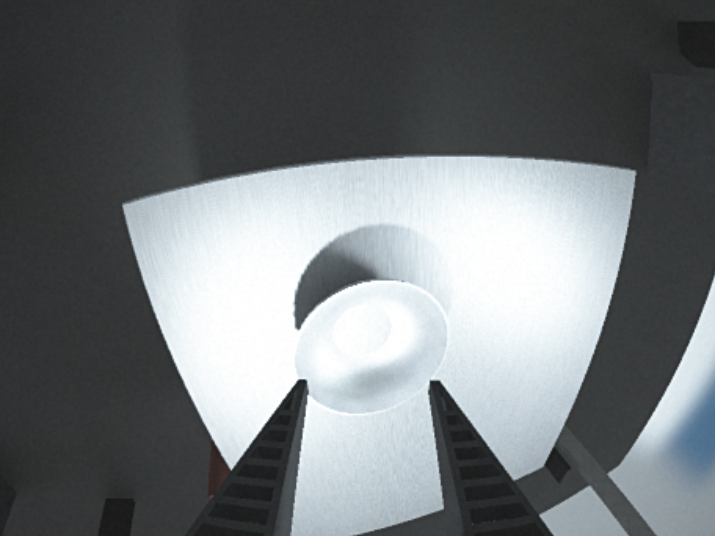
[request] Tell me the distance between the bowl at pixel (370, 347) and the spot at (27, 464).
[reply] 275.2 centimeters.
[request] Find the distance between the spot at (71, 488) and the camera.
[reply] 140.1 centimeters.
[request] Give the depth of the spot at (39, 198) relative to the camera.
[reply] 90.8 centimeters.
